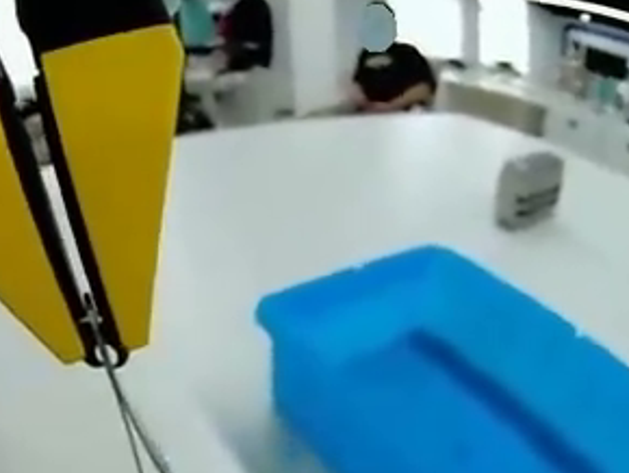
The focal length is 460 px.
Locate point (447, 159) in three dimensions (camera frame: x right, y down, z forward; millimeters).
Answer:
(204, -122, 676)

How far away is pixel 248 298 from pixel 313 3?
3.880 m

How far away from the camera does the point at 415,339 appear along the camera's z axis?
25.3 cm

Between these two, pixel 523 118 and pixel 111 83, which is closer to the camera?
pixel 111 83

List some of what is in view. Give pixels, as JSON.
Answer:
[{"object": "tweezers", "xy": [152, 465]}]

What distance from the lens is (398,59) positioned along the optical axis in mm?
2373

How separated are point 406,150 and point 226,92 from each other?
1735 millimetres

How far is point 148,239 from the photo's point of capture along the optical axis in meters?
0.058

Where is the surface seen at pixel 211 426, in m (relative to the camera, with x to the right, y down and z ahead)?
(-0.045, 0.085, 0.191)

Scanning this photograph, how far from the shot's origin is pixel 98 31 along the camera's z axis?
0.189 ft

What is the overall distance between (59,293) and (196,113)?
239.0 cm

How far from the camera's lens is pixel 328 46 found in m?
3.646

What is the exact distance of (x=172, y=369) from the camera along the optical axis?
22.4cm

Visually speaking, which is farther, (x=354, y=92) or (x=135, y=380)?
(x=354, y=92)

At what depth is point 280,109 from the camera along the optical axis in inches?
172.55

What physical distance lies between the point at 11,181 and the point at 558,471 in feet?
0.745

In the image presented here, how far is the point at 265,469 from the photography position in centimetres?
17.1
